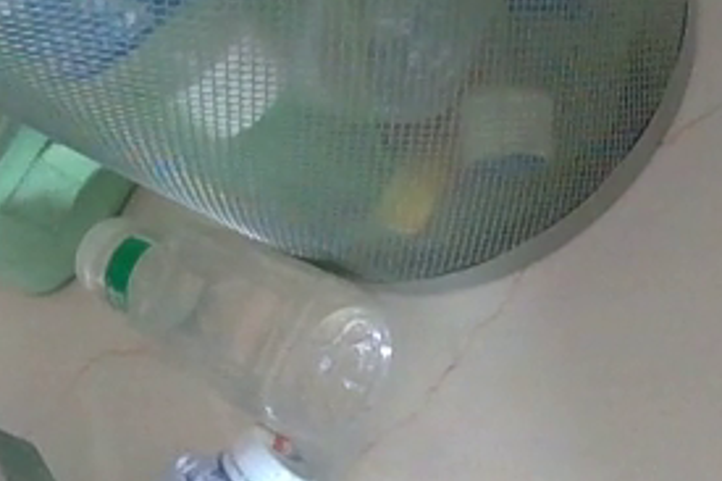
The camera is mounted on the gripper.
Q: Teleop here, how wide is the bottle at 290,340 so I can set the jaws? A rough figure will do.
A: About 5 cm.
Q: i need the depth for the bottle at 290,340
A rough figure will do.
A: About 35 cm.
